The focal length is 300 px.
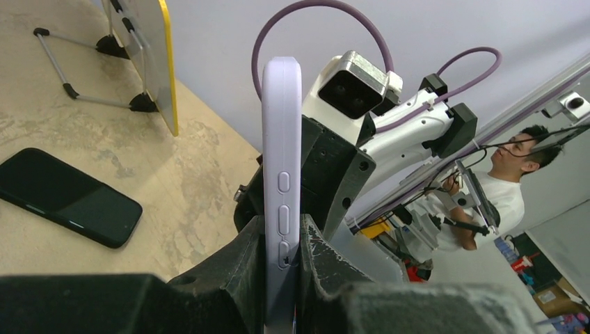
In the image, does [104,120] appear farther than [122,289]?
Yes

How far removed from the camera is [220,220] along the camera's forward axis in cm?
53.7

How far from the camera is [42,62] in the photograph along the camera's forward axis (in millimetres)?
461

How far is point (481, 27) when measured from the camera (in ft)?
2.12

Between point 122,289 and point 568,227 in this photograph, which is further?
point 568,227

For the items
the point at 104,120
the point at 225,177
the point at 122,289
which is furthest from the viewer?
the point at 225,177

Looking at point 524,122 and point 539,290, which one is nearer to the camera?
point 524,122

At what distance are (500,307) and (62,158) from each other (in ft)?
1.60

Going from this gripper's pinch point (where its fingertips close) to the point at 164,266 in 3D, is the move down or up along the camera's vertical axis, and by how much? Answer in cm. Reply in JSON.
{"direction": "down", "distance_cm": 10.5}

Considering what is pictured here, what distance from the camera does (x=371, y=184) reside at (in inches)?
20.79

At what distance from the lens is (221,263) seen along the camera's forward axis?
3.31 inches

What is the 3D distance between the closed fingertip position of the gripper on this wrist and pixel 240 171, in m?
0.55

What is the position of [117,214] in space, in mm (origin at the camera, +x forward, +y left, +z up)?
(385, 236, -58)

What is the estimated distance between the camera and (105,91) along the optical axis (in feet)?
1.71

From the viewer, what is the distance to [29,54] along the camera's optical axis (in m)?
0.45

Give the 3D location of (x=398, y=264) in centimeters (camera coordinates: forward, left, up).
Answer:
(101.6, -33.7, -32.1)

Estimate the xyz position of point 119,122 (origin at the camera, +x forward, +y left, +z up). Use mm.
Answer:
(502, 305, 80)

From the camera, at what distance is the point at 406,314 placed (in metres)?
0.03

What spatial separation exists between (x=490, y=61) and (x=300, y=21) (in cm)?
44.3

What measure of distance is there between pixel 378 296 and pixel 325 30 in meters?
0.72

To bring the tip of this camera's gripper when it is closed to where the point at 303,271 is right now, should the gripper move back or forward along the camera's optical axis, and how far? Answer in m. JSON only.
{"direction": "back", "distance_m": 0.064}

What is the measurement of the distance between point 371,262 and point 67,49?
2.803 feet

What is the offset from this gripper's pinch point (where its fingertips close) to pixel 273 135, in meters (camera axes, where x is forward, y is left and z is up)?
(-0.047, 0.001, 0.037)

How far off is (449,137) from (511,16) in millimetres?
423

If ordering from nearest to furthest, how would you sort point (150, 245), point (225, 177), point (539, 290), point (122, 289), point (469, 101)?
1. point (122, 289)
2. point (150, 245)
3. point (225, 177)
4. point (469, 101)
5. point (539, 290)

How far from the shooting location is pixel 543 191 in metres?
2.82

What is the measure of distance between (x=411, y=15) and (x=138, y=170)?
0.63 meters
